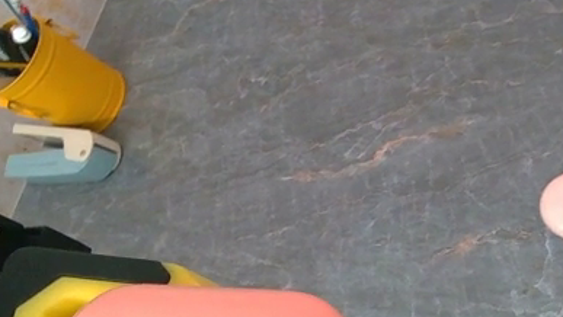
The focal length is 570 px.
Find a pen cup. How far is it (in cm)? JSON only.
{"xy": [69, 89], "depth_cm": 59.8}
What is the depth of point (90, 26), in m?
0.742
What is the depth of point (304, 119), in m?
0.543
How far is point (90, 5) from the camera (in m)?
0.808
